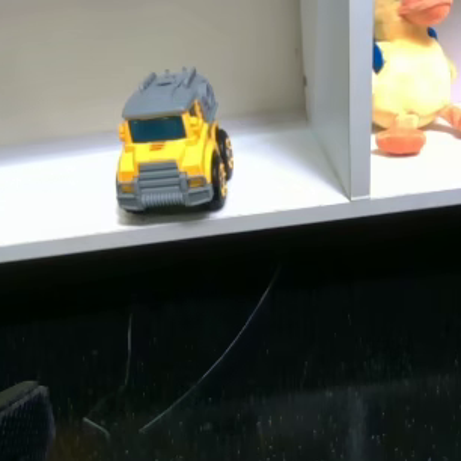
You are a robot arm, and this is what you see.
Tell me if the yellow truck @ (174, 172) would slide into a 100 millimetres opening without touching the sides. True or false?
True.
